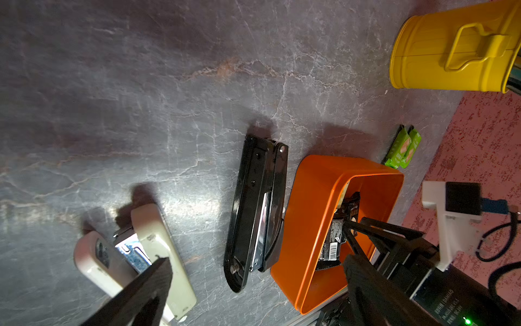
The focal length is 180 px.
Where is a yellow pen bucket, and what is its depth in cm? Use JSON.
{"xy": [451, 48], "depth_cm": 21.1}
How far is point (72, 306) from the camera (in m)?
0.135
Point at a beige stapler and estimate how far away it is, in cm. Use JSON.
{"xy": [149, 253], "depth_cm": 12.5}
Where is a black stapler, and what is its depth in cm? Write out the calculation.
Position in the image: (259, 208)
Edges: (247, 278), (271, 139)
Size in pixels = √((271 − 247)² + (278 − 139)²) = 141 px
Physical size ≈ 13.0 cm
Depth = focal length × physical size ÷ size in pixels = 180 × 13.0 ÷ 141 = 16.6 cm
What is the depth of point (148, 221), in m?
0.123
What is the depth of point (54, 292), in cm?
12.6
